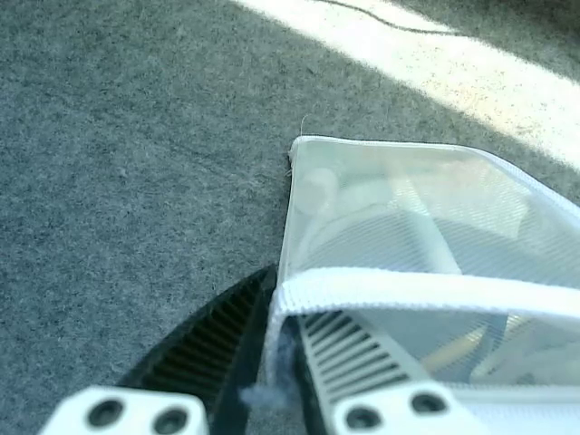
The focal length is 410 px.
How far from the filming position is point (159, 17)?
0.994 ft

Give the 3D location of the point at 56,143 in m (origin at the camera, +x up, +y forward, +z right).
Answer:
(0.052, 0.290, -0.164)

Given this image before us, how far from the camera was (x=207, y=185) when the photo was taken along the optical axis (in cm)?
28.9

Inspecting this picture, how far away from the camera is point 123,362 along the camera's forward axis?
0.27m

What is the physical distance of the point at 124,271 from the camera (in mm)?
281

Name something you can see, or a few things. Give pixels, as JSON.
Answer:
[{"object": "pouch", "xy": [409, 236]}]

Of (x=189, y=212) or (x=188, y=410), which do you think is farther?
(x=189, y=212)

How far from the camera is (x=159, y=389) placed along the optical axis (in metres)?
0.08

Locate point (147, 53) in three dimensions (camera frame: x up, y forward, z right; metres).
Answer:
(0.120, 0.300, -0.104)

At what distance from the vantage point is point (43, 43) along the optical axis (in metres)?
0.30

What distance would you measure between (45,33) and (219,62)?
0.425 ft

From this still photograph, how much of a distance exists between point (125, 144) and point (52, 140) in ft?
0.17

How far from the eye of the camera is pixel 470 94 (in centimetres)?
30.2

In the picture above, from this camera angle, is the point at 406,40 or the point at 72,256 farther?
the point at 406,40

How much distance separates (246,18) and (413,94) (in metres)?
0.14

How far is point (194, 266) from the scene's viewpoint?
28.2 cm

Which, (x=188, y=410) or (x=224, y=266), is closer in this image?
(x=188, y=410)

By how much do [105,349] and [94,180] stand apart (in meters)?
0.12
